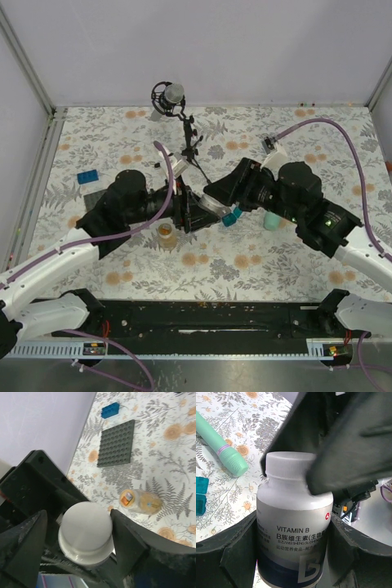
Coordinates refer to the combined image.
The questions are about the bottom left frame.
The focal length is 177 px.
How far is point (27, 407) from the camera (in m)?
0.658
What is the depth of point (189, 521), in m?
0.345
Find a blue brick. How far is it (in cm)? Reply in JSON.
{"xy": [109, 409], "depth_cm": 57.4}
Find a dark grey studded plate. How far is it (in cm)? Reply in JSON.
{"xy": [116, 443], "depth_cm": 53.3}
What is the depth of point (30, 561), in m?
0.102
